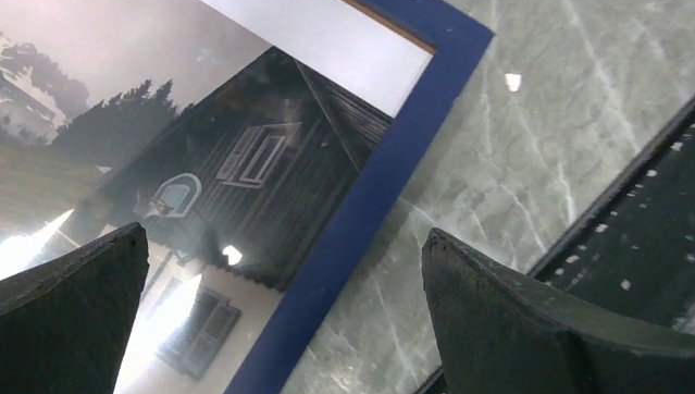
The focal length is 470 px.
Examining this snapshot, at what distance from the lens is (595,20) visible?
10.29 inches

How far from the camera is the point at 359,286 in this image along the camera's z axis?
0.755ft

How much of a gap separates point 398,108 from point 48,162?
0.167 meters

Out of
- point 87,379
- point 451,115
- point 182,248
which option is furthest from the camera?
point 451,115

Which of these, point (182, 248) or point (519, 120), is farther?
point (519, 120)

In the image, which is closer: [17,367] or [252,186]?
[17,367]

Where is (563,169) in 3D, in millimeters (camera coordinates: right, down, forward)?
(110, -14, 250)

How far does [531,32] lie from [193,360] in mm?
237

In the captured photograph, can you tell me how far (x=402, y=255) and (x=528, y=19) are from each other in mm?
143

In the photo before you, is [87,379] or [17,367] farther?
[87,379]

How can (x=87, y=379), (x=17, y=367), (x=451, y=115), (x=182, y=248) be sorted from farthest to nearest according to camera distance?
(x=451, y=115)
(x=182, y=248)
(x=87, y=379)
(x=17, y=367)

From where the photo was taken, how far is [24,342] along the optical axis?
3.12 inches

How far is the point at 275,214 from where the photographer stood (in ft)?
0.707

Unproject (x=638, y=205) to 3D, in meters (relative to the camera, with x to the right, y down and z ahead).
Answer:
(0.148, 0.004, 0.253)

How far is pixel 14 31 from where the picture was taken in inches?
8.22

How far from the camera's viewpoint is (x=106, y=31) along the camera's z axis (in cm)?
21.5

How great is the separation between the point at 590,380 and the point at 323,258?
156mm

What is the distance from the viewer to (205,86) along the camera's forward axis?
0.217 metres

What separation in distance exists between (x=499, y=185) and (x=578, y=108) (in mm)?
60

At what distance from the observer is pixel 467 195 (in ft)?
0.794

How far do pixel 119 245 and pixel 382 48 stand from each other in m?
0.158

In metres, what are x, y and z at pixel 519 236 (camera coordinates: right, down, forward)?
(0.085, 0.020, 0.244)

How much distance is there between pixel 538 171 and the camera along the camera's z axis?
248 millimetres
